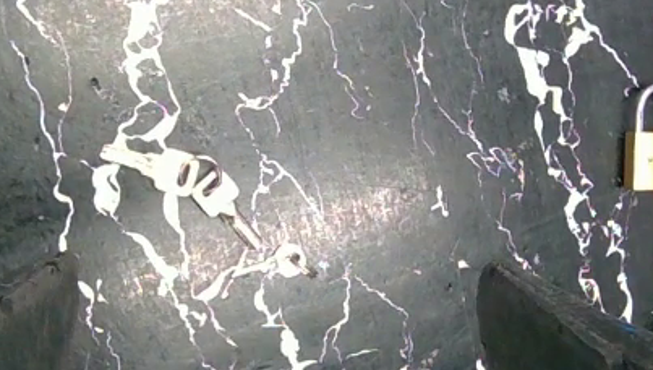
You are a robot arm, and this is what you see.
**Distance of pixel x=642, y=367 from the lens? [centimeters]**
approx. 8.7 cm

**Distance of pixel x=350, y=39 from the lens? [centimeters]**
approx. 32.5 cm

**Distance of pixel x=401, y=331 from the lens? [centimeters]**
approx. 34.9 cm

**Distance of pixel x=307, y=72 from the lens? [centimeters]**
approx. 31.8 cm

